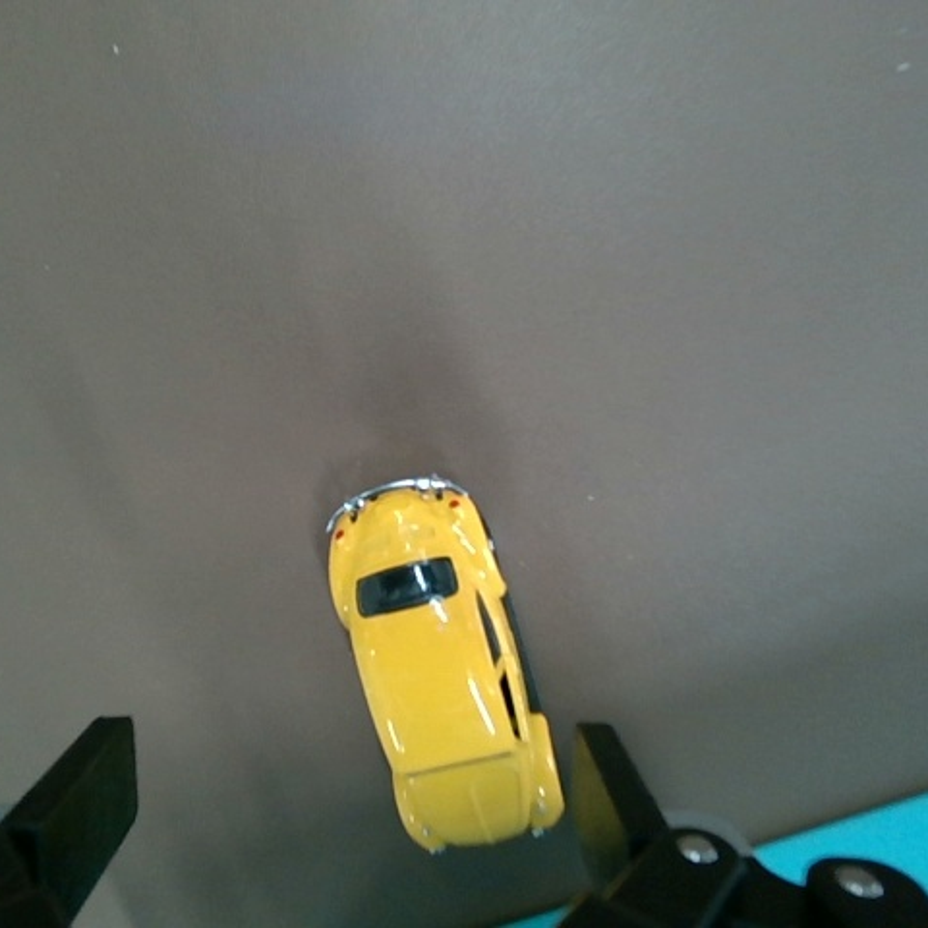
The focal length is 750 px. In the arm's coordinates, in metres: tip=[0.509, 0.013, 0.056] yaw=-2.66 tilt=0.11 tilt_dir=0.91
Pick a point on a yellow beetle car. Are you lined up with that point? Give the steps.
Yellow beetle car: at (416, 584)
Where the gripper would land: (379, 676)
Error right in the picture ≈ 0.009 m
Error up in the picture ≈ 0.024 m
Picture right, in the arm's axes = (cos(yaw), sin(yaw)) = (cos(-2.66), sin(-2.66)) = (-0.886, -0.463)
Picture up, in the arm's axes = (-sin(yaw), cos(yaw)) = (0.463, -0.886)
Move = error right * picture right + error up * picture up = 0.009 * (-0.886, -0.463) + 0.024 * (0.463, -0.886) = (0.003, -0.025) m
Goal = tip + move = (0.509, 0.013) + (0.003, -0.025) = (0.512, -0.012) m
Length of the move = sqrt(0.003^2 + (-0.025)^2) = 0.025 m
Lined up (within 0.02 m)? 0.025 >= 0.02, so no
